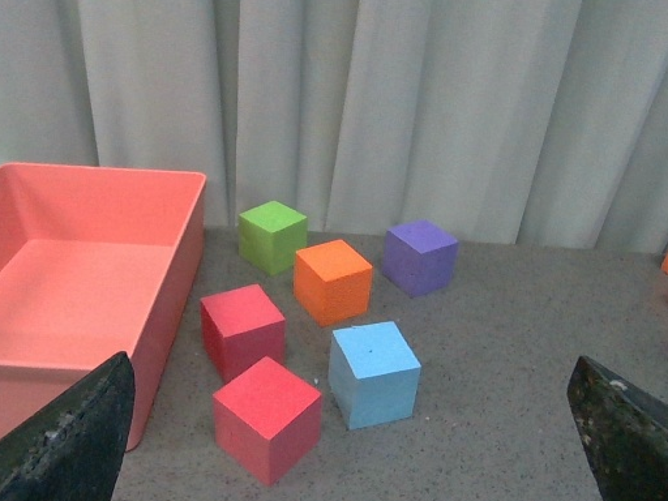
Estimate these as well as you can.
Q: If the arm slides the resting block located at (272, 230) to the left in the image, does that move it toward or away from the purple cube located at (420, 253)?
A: away from
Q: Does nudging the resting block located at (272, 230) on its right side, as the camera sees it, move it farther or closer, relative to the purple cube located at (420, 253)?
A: farther
